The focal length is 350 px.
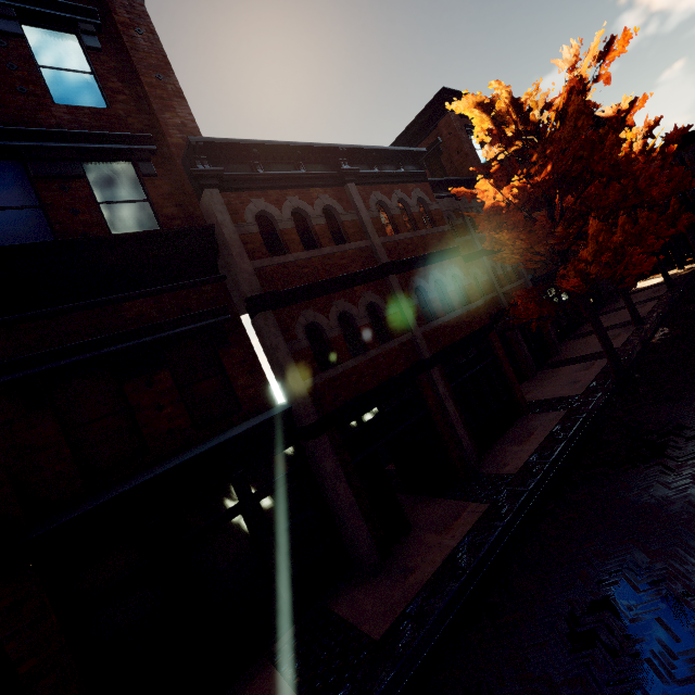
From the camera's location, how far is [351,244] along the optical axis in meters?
9.18

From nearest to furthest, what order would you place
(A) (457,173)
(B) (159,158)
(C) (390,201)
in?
(B) (159,158), (C) (390,201), (A) (457,173)

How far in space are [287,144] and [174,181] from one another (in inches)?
109

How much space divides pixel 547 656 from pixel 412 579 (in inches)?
102

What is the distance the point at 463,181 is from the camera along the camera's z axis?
54.0 feet

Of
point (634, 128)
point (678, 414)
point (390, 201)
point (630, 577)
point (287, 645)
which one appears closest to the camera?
point (630, 577)

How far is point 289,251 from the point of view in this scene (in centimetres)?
818

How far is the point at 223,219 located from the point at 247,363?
9.99 ft

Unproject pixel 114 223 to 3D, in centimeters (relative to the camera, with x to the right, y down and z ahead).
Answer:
(-466, -249, 695)

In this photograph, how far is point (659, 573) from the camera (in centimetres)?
482

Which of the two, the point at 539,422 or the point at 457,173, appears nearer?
the point at 539,422

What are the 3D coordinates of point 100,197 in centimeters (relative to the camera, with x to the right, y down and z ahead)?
(-493, -300, 693)

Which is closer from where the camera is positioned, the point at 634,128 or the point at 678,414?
the point at 678,414

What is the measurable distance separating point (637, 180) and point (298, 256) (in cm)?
987

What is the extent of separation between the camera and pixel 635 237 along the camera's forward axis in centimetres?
1598

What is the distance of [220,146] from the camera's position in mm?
7496

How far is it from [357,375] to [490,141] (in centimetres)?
920

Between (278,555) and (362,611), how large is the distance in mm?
1839

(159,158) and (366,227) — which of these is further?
(366,227)

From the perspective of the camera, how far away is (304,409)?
714 cm

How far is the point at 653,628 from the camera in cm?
422

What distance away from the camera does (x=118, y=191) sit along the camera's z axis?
281 inches

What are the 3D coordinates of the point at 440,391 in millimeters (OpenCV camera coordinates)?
(2540, 1203, 9508)
